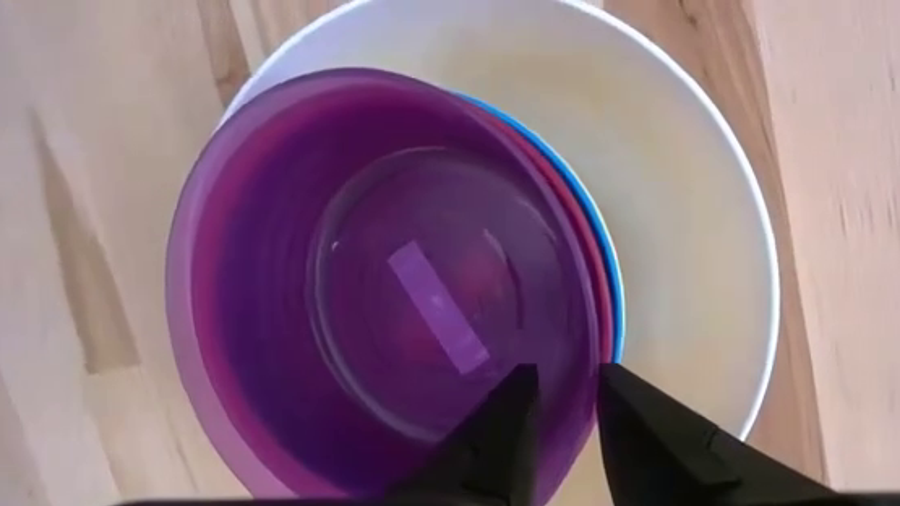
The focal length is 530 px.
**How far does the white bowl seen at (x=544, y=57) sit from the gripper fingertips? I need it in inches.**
4.3

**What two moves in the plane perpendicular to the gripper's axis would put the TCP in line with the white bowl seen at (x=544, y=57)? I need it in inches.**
0.1 left, 2.7 up

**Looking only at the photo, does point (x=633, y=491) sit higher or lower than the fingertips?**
lower

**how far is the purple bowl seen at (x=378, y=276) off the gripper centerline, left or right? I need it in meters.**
0.052 left

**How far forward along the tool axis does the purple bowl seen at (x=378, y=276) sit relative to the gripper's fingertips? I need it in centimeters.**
5.0

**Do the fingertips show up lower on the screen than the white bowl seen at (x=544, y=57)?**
yes

